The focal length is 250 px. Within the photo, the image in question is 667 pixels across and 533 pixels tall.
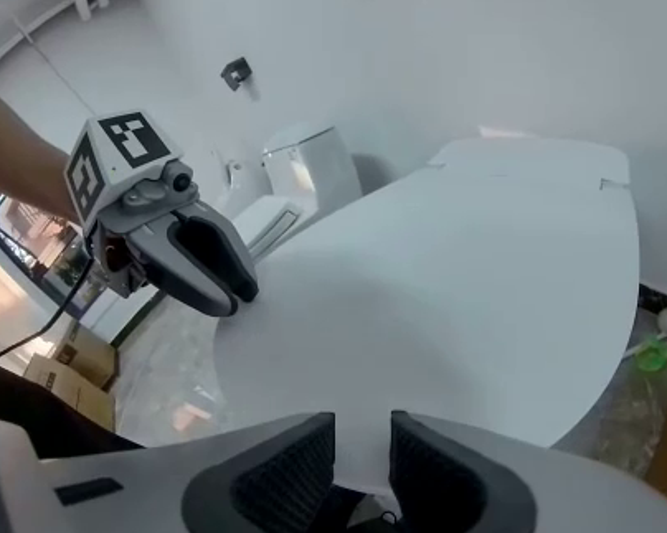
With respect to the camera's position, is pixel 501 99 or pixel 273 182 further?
pixel 273 182

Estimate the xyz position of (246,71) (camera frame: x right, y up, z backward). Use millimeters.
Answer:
(-506, 1098, -1215)

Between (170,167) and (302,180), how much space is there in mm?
756

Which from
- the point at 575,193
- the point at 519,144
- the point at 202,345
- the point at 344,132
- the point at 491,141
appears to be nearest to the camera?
the point at 575,193

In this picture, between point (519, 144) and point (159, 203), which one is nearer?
point (159, 203)

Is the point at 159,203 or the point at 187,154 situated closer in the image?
the point at 159,203

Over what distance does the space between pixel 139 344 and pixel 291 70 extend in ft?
7.457

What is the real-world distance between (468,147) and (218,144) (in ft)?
7.904

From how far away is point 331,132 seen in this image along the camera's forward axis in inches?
32.98

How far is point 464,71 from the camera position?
52.8 cm

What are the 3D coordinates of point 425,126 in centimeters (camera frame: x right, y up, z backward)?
(29.3, 47.5, -74.8)

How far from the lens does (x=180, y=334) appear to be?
5.209 ft

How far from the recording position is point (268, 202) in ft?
3.235

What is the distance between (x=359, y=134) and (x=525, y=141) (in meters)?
0.717

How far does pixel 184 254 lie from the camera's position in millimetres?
185

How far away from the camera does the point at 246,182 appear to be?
168.9 cm

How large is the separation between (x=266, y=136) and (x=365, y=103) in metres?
0.964

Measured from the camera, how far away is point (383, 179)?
1090 millimetres

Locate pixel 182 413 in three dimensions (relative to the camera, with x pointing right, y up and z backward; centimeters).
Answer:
(-78.9, -72.0, -105.4)

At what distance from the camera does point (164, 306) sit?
6.836 ft

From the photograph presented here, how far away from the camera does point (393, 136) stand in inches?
34.62

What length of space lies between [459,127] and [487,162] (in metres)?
0.327

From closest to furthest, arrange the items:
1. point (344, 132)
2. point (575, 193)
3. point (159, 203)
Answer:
point (159, 203), point (575, 193), point (344, 132)
